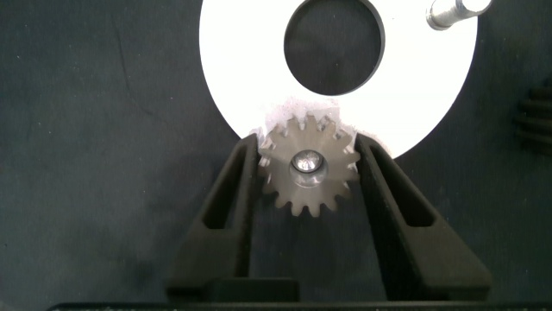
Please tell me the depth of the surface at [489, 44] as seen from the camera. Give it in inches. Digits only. 5.5
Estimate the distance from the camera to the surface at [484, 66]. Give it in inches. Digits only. 5.6
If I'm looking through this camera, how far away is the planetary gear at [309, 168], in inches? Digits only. 4.8
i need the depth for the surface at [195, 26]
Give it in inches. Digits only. 5.8
